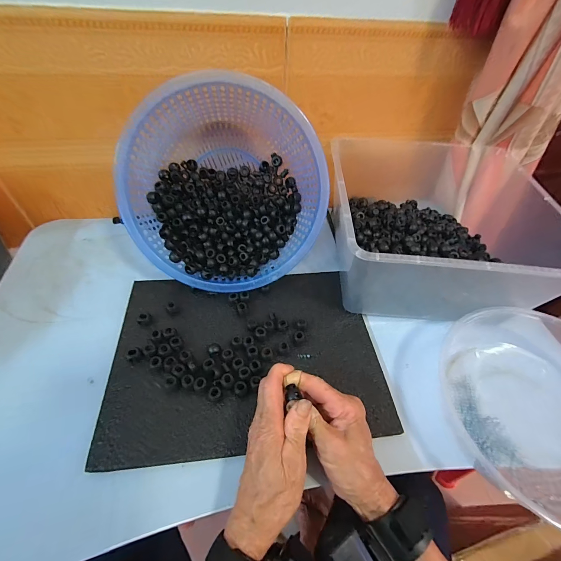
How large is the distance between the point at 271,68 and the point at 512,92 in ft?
1.178

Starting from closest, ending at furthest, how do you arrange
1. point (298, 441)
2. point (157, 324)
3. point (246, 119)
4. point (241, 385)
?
point (298, 441) < point (241, 385) < point (157, 324) < point (246, 119)

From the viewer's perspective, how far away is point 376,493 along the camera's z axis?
0.255 m

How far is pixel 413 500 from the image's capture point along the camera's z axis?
17.25 inches

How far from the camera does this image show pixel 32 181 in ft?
1.579

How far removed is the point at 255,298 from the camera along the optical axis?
17.48 inches

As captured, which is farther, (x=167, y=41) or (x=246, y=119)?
(x=246, y=119)

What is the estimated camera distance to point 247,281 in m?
0.430

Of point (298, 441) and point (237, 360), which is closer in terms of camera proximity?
point (298, 441)

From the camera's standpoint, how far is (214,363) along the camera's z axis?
35.7 cm

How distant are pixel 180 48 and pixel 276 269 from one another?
0.318m

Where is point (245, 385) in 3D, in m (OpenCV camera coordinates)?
(-0.042, 0.124, 0.342)

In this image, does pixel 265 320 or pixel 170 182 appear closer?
pixel 265 320

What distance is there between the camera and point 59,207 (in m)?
0.519

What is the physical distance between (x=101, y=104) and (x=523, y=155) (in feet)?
2.226

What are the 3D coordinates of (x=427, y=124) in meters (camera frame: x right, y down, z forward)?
(0.258, -0.274, 0.508)

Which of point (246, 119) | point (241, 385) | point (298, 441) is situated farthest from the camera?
point (246, 119)

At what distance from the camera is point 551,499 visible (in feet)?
0.972

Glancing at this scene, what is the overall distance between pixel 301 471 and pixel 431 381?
0.219 metres

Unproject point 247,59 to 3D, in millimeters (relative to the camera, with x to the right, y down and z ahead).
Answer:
(-45, -307, 402)

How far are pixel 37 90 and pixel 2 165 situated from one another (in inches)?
5.79

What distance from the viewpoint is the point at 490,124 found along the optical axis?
18.61 inches

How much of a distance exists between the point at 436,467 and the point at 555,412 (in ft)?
0.584
